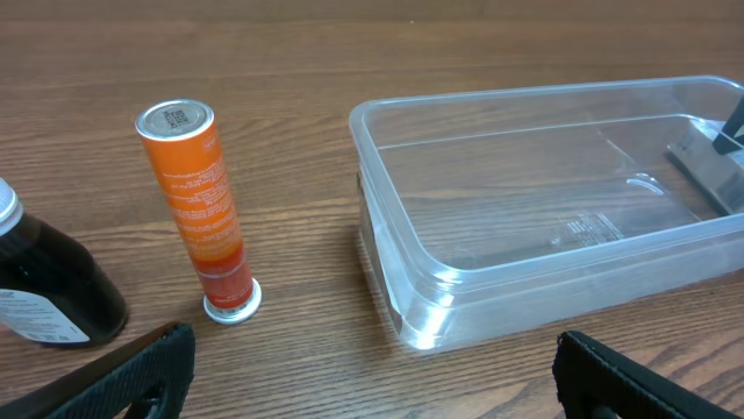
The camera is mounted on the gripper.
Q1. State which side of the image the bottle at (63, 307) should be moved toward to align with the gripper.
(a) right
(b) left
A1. (a)

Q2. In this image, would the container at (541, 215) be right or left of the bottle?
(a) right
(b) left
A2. (a)

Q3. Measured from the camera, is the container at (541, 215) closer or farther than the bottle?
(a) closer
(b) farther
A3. (b)

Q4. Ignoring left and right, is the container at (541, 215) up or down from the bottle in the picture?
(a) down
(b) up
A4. (b)

